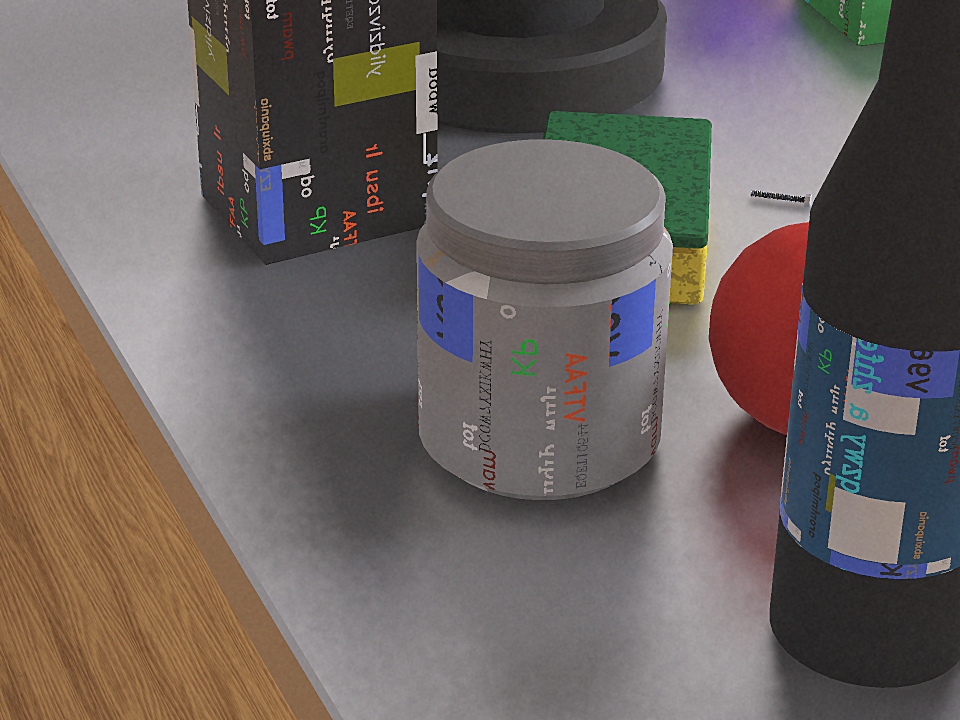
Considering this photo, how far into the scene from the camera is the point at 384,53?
2.607 feet

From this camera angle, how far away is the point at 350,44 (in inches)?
30.92

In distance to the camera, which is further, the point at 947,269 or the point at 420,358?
the point at 420,358

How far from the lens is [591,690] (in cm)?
59.8

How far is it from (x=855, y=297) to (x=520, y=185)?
0.502 ft

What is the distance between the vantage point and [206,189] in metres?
0.858

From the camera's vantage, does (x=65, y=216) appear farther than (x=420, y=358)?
Yes

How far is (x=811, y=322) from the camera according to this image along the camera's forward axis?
560 millimetres

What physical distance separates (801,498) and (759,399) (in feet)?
0.342

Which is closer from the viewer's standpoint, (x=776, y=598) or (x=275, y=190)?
(x=776, y=598)

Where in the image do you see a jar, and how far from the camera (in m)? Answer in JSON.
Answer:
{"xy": [542, 318], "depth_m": 0.636}

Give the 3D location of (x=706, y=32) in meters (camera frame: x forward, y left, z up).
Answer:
(1.024, -0.113, 0.164)

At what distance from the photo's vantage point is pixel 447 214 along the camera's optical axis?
64.3 cm

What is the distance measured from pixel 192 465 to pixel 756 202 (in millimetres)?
292

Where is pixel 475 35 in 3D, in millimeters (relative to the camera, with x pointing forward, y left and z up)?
(928, 2, 147)

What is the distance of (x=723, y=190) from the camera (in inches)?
34.43

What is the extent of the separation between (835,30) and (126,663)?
31.07 inches

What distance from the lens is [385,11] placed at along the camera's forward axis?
30.94 inches
